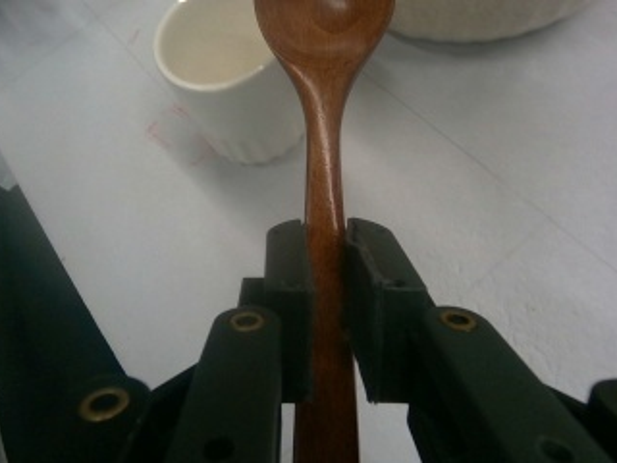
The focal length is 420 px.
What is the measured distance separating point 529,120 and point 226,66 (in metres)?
0.16

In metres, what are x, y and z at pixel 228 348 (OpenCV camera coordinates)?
(-0.012, 0.018, 0.063)

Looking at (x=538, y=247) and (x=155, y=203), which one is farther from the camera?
(x=155, y=203)

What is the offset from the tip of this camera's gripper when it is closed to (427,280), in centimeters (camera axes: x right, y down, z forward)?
(5.1, 1.6, 8.4)

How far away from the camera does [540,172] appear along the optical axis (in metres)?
0.21

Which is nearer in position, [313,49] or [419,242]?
[313,49]

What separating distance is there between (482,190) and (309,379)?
0.537ft

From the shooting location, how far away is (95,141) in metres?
0.26

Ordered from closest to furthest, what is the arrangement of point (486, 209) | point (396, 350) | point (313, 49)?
point (396, 350)
point (313, 49)
point (486, 209)

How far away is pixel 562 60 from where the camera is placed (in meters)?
0.23

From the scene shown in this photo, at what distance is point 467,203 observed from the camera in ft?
0.68

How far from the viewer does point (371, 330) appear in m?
0.08

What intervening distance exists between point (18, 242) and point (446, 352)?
374 millimetres

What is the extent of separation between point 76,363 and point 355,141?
0.794 feet

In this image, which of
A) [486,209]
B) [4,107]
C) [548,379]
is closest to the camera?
[548,379]

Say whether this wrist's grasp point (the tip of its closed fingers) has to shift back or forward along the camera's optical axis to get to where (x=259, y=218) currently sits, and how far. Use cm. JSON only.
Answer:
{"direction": "forward", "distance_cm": 10.8}

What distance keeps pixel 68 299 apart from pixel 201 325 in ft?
0.53

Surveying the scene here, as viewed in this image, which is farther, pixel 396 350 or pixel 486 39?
pixel 486 39

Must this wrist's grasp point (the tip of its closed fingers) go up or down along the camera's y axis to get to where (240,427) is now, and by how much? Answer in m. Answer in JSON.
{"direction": "down", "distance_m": 0.017}

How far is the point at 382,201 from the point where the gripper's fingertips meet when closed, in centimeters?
10.8

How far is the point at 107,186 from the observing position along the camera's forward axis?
0.798 ft

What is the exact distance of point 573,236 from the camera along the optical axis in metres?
0.19

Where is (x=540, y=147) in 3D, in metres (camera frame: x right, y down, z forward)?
(0.114, -0.041, 0.211)

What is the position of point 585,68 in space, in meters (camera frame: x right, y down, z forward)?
(0.142, -0.084, 0.221)

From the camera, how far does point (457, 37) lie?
0.710ft

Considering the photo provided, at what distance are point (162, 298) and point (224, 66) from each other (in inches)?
5.05

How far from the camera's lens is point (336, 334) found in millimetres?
90
